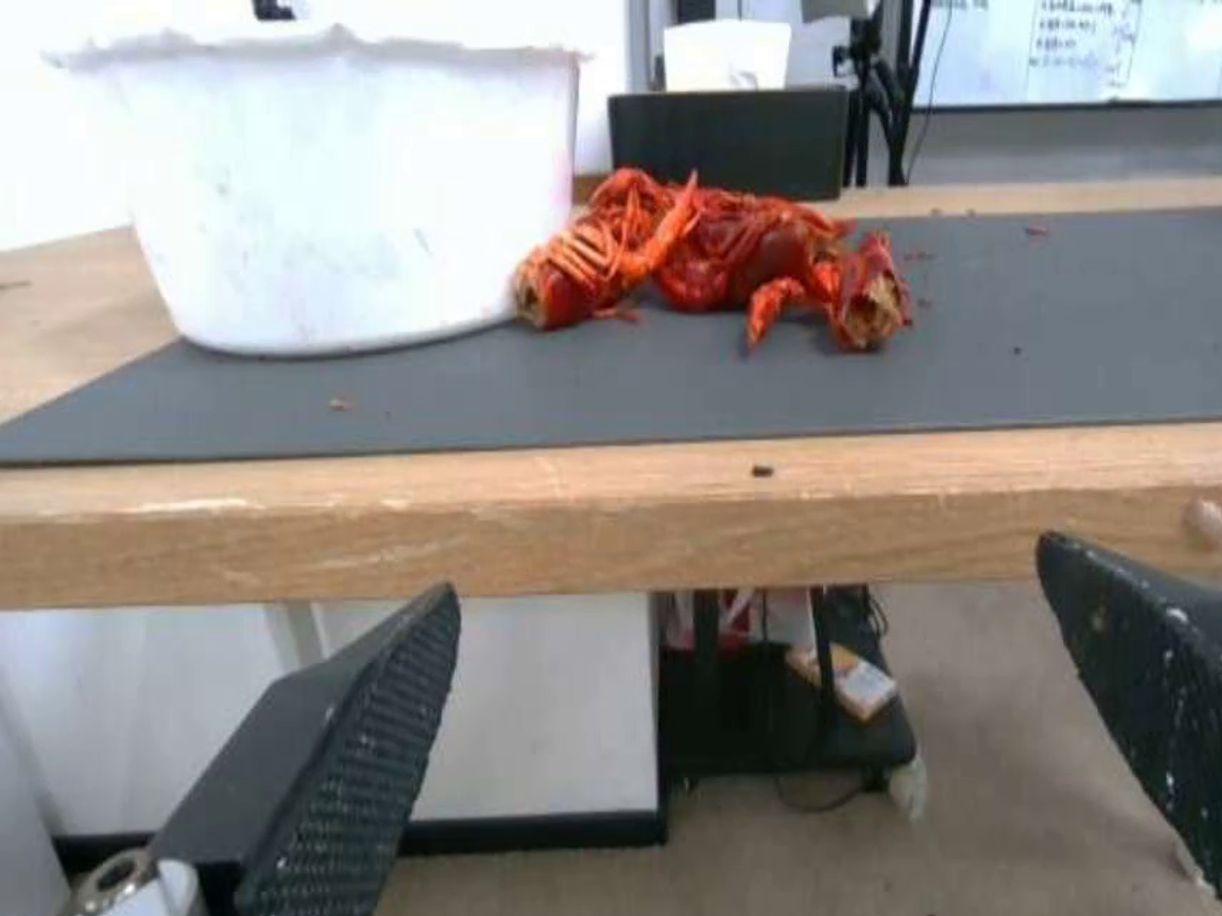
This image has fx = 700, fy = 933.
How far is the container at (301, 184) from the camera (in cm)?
27.6
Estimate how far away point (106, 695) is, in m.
1.091
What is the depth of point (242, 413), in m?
0.239
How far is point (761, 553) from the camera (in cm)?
18.8
